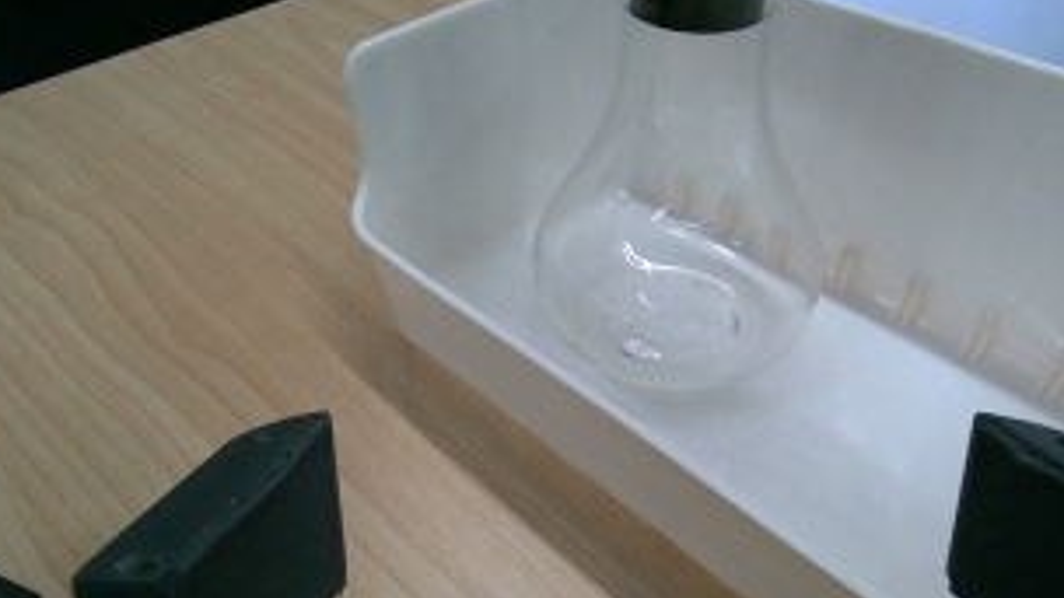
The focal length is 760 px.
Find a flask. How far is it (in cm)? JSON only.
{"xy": [677, 243], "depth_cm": 24.0}
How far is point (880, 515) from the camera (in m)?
0.21
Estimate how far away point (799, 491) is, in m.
0.22
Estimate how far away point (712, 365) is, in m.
0.24
